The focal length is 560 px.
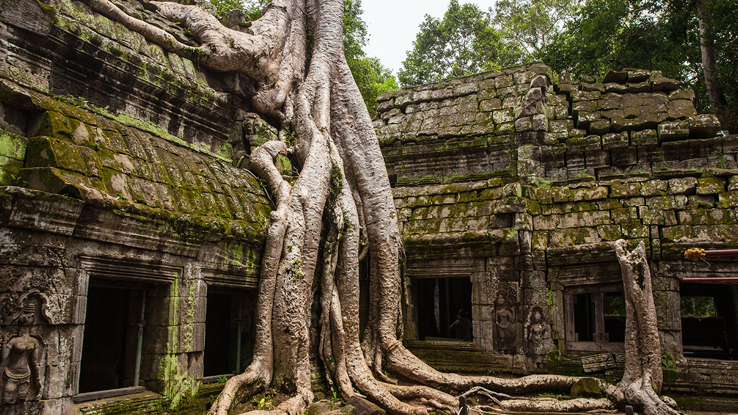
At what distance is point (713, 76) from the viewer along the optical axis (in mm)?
12070

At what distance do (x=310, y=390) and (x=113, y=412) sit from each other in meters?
2.00

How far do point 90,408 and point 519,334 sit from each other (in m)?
4.97

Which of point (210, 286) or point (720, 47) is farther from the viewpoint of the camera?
point (720, 47)

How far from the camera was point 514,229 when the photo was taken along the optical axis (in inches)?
284

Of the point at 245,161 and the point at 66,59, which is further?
the point at 245,161

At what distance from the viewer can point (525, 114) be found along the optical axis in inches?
338

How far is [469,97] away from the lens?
964cm

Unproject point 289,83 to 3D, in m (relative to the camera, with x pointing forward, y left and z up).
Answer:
(7.68, 1.10, 1.72)

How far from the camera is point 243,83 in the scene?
23.4ft

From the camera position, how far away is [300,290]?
591 cm

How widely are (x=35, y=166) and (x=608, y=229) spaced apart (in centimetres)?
617

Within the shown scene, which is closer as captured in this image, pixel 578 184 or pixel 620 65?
pixel 578 184

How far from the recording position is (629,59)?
546 inches

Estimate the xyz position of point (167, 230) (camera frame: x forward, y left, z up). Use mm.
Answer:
(4801, 1742, -197)

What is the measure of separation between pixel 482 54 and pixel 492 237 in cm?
1444

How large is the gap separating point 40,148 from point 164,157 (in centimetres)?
131

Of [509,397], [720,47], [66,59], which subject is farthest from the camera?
[720,47]

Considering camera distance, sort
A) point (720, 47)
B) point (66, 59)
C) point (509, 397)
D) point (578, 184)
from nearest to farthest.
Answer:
point (66, 59) < point (509, 397) < point (578, 184) < point (720, 47)

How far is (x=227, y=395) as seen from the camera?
4.97m

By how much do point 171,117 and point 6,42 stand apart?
185 centimetres

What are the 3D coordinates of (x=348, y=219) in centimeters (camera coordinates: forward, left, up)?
(681, 25, -15)

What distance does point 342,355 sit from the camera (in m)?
6.27
